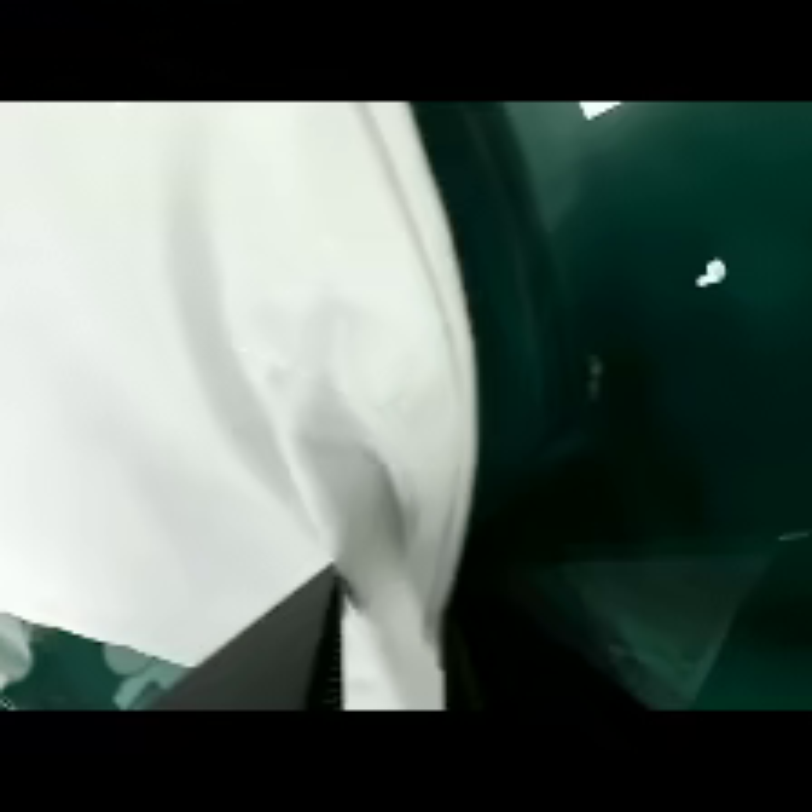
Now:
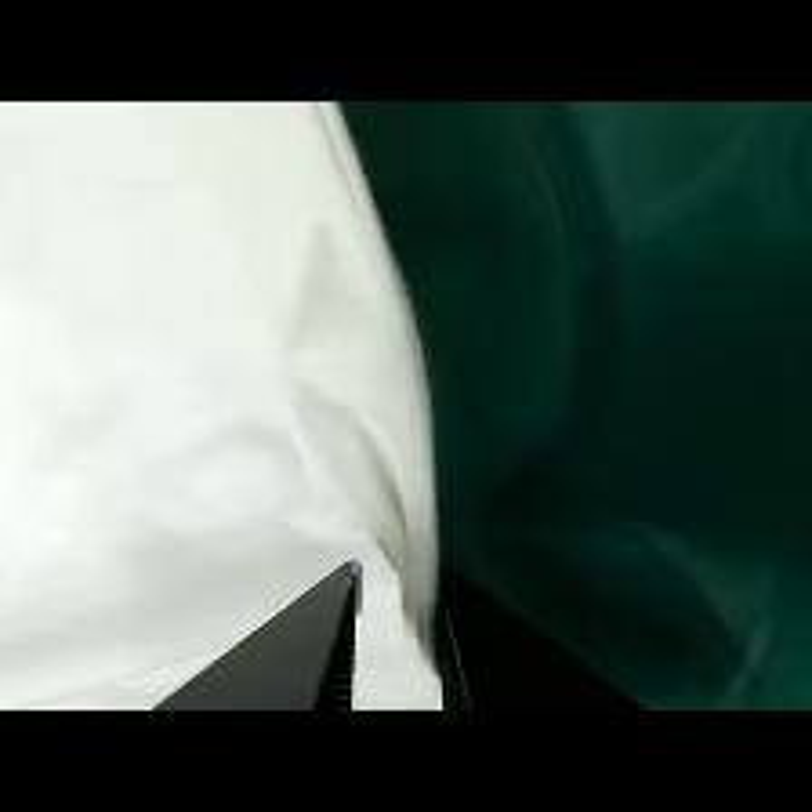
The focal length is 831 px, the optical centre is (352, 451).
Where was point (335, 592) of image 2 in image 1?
moved
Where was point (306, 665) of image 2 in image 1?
on the gripper
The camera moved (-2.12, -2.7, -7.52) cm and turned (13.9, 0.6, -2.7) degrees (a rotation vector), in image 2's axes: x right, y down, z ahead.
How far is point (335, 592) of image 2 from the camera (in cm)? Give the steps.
Same point in image 1: it moved, so can't triangulate
Depth ≈ 17.4 cm
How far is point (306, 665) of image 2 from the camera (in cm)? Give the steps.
Same point in image 1: it moves with the camera, so can't triangulate
Depth ≈ 14.3 cm
